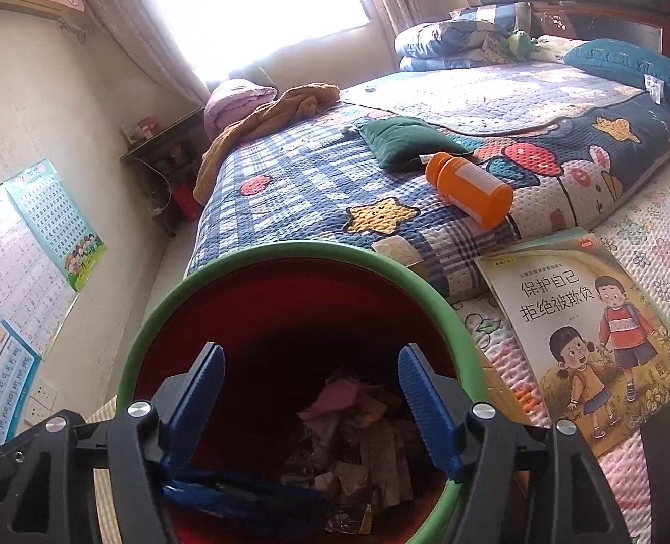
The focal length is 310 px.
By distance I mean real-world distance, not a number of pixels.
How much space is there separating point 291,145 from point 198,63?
1.813m

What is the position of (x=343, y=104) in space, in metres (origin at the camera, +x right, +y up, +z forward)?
(0.048, 0.716, 1.196)

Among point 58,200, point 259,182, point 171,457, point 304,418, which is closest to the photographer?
point 171,457

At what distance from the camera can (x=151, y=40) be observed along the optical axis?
152.9cm

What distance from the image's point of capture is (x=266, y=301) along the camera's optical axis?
0.265 metres

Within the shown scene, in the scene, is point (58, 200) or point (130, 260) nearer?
point (58, 200)

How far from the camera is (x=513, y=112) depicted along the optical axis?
59.1 centimetres

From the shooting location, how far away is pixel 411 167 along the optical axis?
47.8 centimetres

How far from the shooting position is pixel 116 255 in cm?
134.8

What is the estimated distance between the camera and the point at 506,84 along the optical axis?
830mm

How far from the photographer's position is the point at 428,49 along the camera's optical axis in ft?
4.489

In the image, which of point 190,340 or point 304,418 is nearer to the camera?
point 190,340

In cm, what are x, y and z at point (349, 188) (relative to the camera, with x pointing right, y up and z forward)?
(2.5, 13.9, 50.5)

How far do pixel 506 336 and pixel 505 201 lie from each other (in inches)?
6.21

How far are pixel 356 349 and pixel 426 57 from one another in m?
1.851

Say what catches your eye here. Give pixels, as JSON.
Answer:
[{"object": "blue wrapper", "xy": [249, 491]}]

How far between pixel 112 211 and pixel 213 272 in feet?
5.709

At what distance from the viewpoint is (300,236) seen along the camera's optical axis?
0.398 m
